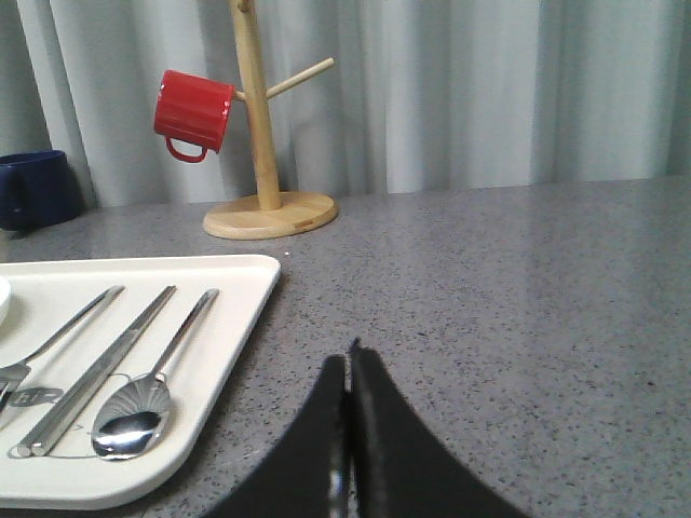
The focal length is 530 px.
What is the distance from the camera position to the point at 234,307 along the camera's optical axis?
39.5 centimetres

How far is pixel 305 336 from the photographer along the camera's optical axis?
35.0cm

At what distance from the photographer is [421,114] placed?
24.77 inches

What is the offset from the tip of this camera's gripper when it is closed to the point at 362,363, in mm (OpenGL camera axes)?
(1, 8, 9)

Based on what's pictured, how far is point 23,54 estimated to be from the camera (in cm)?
69.0

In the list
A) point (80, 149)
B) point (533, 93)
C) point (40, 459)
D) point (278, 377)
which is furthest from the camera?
point (80, 149)

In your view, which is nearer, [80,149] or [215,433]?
[215,433]

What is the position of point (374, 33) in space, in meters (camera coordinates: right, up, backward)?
(0.036, 0.243, -0.610)

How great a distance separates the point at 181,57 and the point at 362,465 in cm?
63.8

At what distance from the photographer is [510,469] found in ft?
0.76

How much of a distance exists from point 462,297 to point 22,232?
0.51 metres

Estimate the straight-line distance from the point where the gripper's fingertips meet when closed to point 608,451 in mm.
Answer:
176

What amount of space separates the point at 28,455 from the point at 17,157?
0.53 metres

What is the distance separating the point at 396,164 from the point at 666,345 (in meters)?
0.40

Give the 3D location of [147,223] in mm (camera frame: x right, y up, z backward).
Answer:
(-224, 26, -614)

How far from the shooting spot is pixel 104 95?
2.198 ft

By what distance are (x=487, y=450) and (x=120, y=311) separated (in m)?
0.28

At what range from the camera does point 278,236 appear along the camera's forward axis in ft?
1.76

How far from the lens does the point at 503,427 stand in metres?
0.26

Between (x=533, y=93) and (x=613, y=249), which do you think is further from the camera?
(x=533, y=93)

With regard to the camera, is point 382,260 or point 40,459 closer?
point 40,459

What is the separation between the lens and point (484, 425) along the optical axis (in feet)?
0.84

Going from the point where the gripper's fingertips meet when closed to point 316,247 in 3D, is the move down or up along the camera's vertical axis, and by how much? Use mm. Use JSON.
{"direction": "up", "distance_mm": 31}

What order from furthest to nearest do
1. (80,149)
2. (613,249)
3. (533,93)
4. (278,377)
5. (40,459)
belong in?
(80,149), (533,93), (613,249), (278,377), (40,459)

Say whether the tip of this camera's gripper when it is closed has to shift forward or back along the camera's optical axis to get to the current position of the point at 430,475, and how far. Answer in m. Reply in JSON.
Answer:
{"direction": "back", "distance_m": 0.047}

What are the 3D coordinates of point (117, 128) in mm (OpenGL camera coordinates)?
(-288, 151, -686)

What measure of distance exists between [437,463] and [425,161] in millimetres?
601
